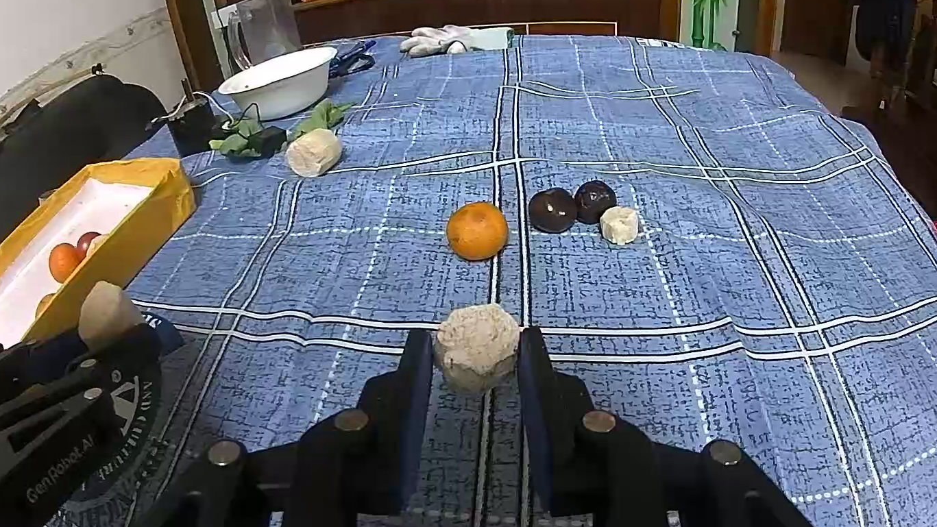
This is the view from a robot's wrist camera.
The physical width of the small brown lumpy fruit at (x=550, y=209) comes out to 27 millimeters.
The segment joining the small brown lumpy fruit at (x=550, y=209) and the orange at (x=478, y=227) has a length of 45 millimeters.
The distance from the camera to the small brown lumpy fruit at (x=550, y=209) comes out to 230 millimeters.
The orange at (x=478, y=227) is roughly 32 millimeters across.
